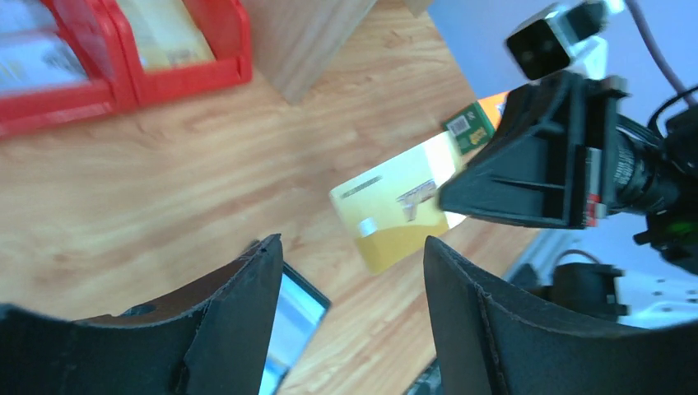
Operator: Is the credit card at (383,202) at a distance of less than 4 centimetres from the tips of the gripper fingers?
Robot: no
